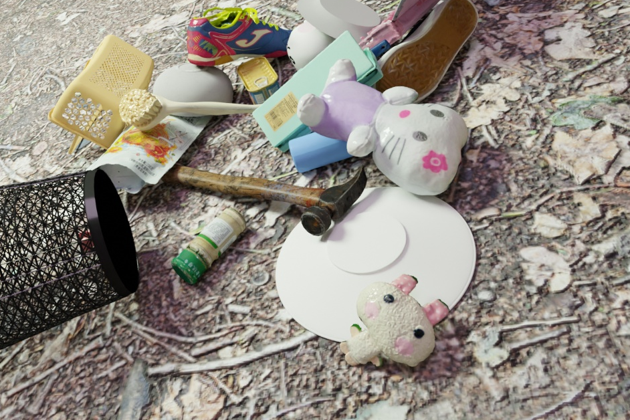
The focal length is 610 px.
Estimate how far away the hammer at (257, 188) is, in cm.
84.3
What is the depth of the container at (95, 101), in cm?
110.3
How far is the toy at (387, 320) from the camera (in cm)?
60.3
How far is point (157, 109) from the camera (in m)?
0.915
